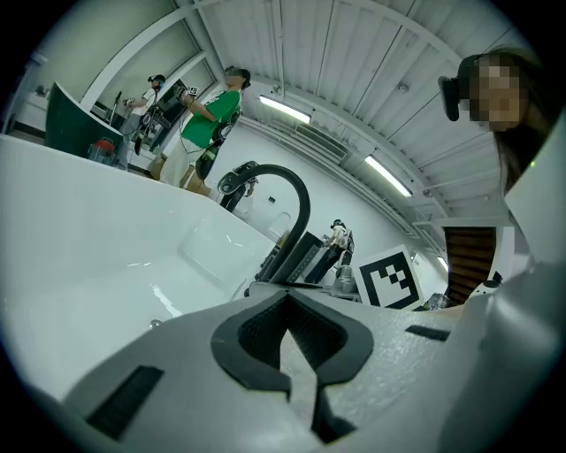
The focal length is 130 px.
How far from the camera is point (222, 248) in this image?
0.991 m

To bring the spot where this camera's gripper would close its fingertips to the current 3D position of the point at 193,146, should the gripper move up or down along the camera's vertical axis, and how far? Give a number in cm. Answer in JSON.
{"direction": "up", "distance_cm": 76.4}

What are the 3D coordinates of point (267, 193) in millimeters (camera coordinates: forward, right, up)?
(3424, -439, 830)

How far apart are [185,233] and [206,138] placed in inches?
34.25

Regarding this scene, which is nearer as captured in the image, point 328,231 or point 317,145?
point 317,145

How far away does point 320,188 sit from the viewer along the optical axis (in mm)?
3381

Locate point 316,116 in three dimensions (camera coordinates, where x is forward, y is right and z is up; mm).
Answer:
(2281, 660, 2256)

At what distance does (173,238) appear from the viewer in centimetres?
78.5

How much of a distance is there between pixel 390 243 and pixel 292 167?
11.663 feet

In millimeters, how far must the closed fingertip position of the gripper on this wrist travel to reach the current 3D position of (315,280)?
2677

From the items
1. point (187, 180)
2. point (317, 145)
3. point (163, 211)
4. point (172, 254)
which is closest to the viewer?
point (163, 211)

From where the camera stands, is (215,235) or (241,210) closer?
(215,235)

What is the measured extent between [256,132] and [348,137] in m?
2.576

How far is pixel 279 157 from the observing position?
3442 millimetres

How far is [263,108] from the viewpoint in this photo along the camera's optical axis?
110.58 inches

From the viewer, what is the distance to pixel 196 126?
35.15 inches

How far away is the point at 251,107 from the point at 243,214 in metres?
3.043

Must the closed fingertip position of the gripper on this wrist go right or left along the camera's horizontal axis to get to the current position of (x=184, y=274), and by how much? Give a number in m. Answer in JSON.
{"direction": "left", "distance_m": 0.692}

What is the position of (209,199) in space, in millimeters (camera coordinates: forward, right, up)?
(1037, -638, 216)

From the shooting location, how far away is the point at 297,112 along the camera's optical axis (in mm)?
2084

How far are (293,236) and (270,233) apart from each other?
8.183 feet

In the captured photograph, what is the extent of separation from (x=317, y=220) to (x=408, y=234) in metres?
2.937

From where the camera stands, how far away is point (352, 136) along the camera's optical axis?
223.4cm

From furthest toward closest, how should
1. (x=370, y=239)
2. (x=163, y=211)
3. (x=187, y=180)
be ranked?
1. (x=370, y=239)
2. (x=187, y=180)
3. (x=163, y=211)

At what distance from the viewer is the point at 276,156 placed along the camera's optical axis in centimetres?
344.6

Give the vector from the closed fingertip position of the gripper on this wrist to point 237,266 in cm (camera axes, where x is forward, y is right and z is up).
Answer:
(87.8, -37.5, -27.5)

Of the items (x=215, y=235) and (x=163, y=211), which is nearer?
(x=163, y=211)
